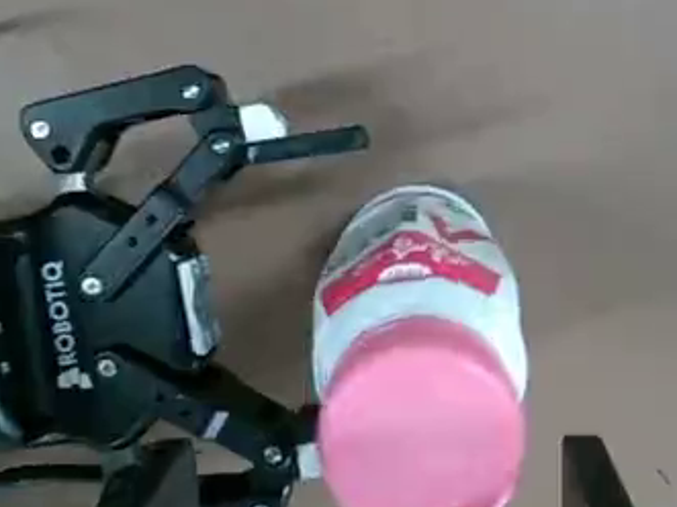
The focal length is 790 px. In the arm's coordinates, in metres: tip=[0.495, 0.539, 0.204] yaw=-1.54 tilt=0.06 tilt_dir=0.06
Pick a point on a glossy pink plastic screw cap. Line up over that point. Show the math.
Glossy pink plastic screw cap: pixel (426, 432)
Going straight down, the gripper lands at: (384, 456)
Error right in the picture ~ 0.009 m
Error up in the picture ~ 0.009 m
Picture right, in the arm's axes = (cos(yaw), sin(yaw)) = (cos(-1.54), sin(-1.54)) = (0.031, -1.000)
Picture up, in the arm's axes = (-sin(yaw), cos(yaw)) = (1.000, 0.031)
Move = error right * picture right + error up * picture up = 0.009 * (0.031, -1.000) + 0.009 * (1.000, 0.031) = (0.009, -0.009) m
Goal = tip + move = (0.495, 0.539) + (0.009, -0.009) = (0.504, 0.530) m
Distance to move = sqrt(0.009**2 + (-0.009)**2) = 0.013 m
Lined up before the move (within 0.02 m)? 0.013 < 0.02, so yes
